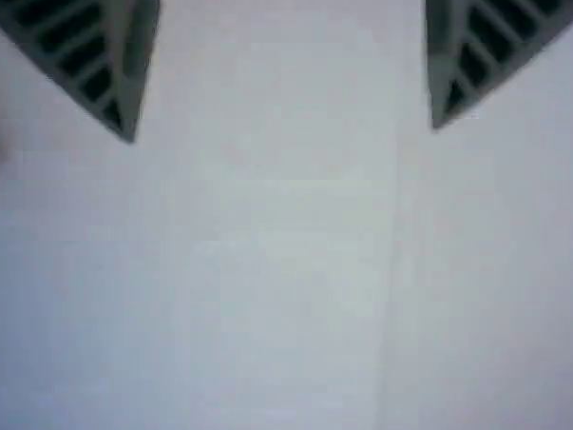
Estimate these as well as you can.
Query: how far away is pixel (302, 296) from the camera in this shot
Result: 28 cm
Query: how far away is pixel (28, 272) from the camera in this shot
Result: 28 cm
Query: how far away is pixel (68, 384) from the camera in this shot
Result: 28 cm
